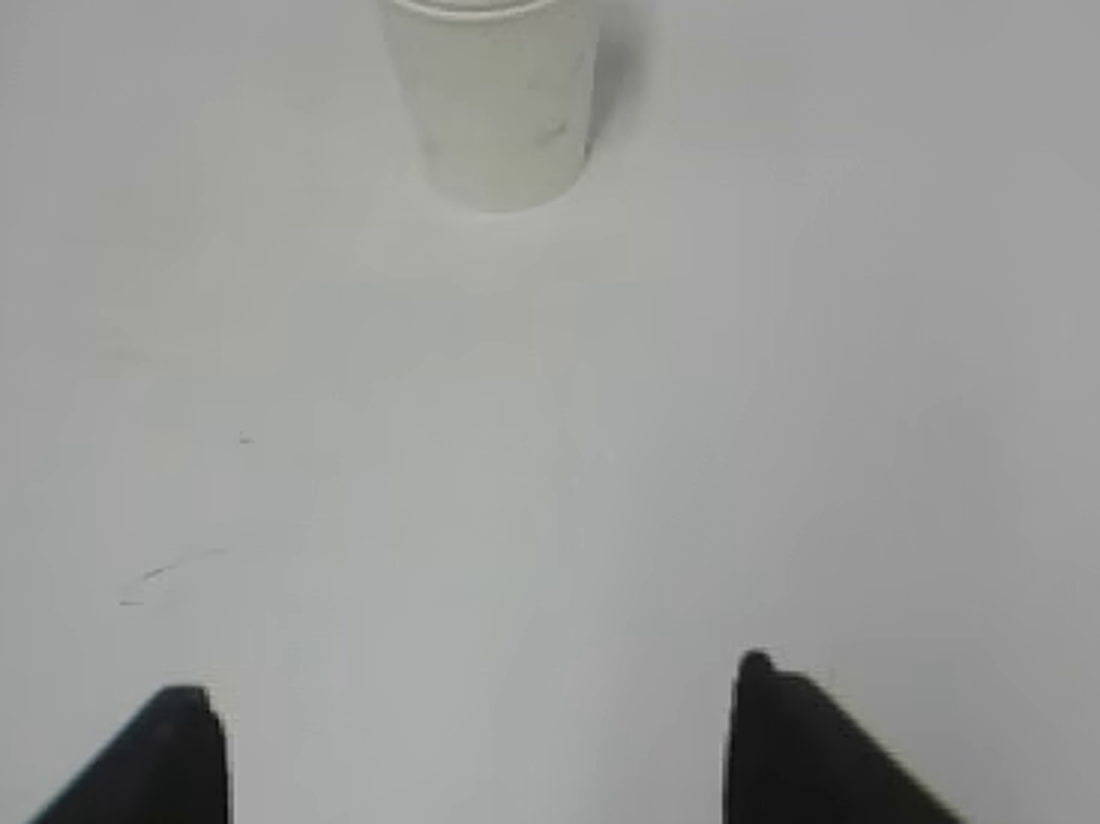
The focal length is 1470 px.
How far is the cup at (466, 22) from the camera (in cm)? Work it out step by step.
True size ≈ 5.9 cm
Edges: (382, 22), (597, 22)
Size in pixels = 597 - 382 = 215 px
Depth = focal length × true size / size in pixels = 1470 × 5.9 / 215 = 40.3 cm
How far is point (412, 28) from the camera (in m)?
0.39
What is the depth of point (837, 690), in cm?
36.1
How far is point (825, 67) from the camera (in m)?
0.49
